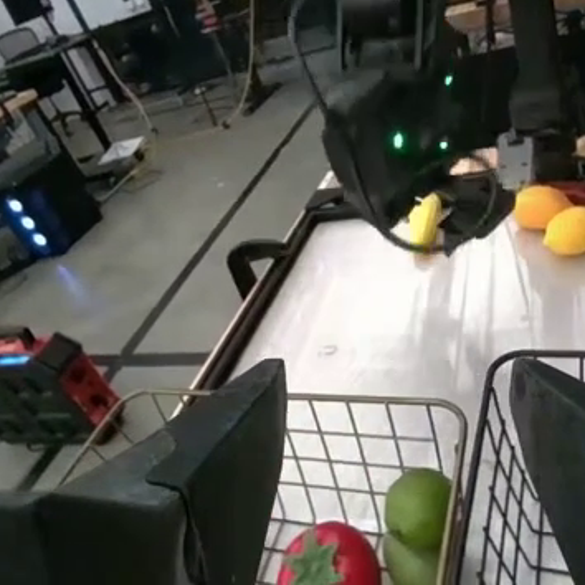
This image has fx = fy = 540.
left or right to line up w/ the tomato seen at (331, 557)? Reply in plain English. To grasp the tomato seen at (331, 557), the jaws have to slide left.
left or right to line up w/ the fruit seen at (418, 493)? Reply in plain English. To grasp the fruit seen at (418, 493), the jaws have to slide right.
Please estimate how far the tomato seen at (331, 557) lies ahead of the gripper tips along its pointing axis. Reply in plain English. Only counting the approach direction, the tomato seen at (331, 557) is forward of the fingertip plane by 16.2 cm.
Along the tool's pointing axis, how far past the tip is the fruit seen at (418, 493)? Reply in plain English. The along-axis distance from the fingertips to the fruit seen at (418, 493) works out to 18.4 cm.
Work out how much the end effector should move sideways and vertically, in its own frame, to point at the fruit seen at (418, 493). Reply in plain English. The alignment correction needed for the fruit seen at (418, 493) in the gripper frame is 3.4 cm to the right and 18.4 cm down.
